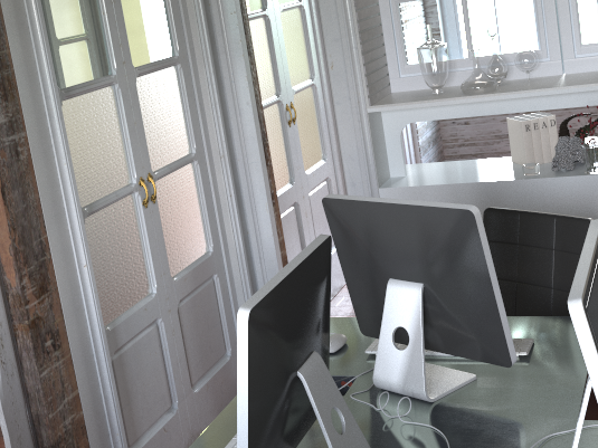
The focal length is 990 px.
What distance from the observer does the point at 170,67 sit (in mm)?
3981

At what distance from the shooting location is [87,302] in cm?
325

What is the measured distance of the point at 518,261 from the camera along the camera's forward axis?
3320 mm

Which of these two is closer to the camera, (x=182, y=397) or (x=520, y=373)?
(x=520, y=373)

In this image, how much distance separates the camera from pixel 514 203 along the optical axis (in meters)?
4.01

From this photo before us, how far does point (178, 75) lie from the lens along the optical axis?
4.04 meters

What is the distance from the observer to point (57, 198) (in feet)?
10.3

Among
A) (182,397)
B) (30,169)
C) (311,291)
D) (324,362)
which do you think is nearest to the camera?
(311,291)

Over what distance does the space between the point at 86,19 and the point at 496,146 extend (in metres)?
4.93

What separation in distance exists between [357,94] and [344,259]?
5.14 feet

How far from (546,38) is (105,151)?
1.88 metres

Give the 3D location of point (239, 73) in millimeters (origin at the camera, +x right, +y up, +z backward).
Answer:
(-256, 653, -4243)

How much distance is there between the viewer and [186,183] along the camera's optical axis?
4.06 metres

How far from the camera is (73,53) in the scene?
334 centimetres

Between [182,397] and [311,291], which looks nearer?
[311,291]

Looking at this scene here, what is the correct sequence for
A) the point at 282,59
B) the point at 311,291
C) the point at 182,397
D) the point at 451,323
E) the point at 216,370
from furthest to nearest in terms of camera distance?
the point at 282,59, the point at 216,370, the point at 182,397, the point at 451,323, the point at 311,291

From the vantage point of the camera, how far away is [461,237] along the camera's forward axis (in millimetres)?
2316

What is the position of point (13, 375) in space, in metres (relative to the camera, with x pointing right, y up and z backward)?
(-0.86, -0.46, -2.97)

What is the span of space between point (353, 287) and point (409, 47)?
6.34ft

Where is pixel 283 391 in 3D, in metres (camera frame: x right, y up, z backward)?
(-0.03, -0.33, -1.99)

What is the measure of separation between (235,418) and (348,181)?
6.08 feet

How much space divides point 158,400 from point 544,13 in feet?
7.16
